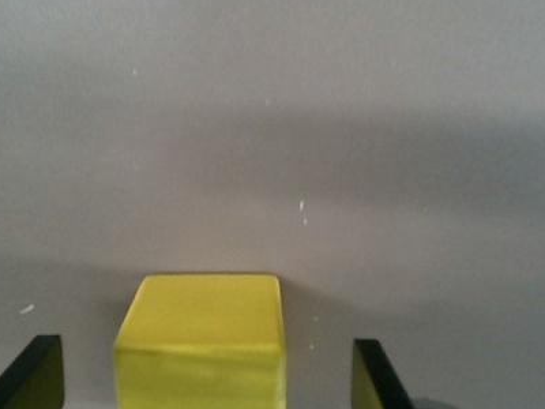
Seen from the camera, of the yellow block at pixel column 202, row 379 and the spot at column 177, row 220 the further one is the spot at column 177, row 220.
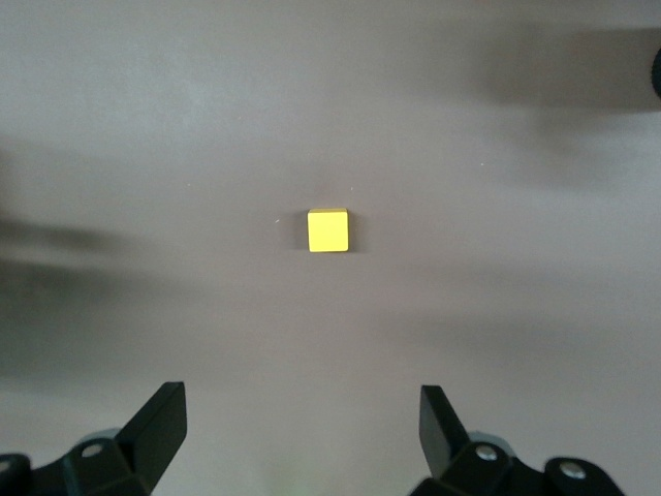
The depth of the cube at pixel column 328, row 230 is 50.4 centimeters.
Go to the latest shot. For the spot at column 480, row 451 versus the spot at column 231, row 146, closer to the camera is the spot at column 480, row 451.
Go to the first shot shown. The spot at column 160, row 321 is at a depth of 16.5 centimeters.
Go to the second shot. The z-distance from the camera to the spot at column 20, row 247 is 57.9 centimeters.
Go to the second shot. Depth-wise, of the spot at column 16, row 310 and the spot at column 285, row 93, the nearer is the spot at column 285, row 93.
